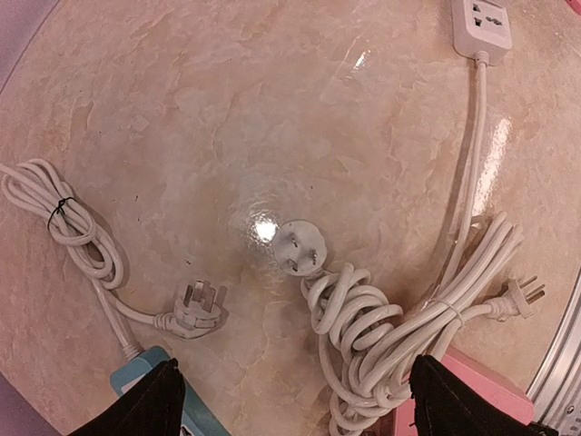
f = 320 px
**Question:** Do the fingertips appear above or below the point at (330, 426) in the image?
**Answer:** Above

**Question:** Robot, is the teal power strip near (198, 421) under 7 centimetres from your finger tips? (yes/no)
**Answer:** No

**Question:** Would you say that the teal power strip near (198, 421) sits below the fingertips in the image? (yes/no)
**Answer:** Yes

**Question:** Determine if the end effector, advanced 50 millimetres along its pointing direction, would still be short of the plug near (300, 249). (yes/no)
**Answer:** Yes

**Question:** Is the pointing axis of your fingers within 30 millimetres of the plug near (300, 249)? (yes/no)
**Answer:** Yes

